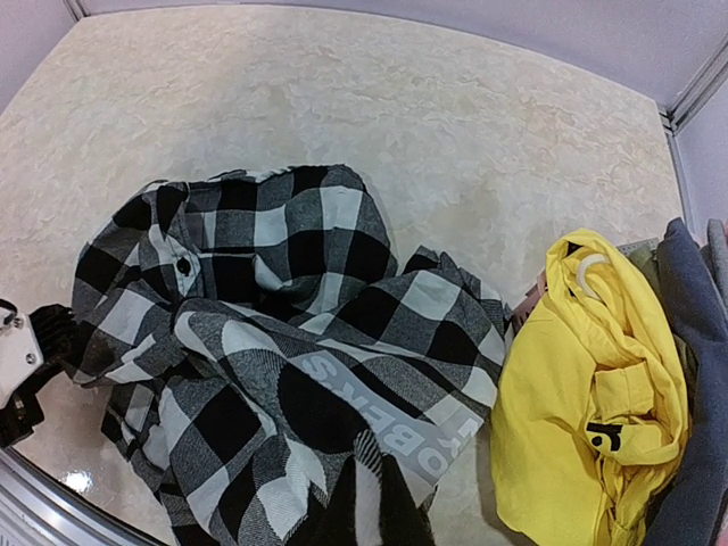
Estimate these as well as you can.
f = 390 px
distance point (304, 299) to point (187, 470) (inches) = 6.6
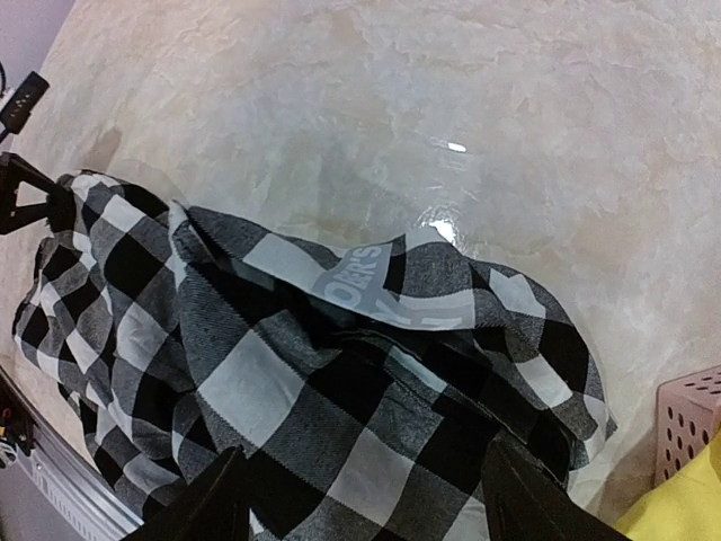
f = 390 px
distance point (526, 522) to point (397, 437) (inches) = 5.3
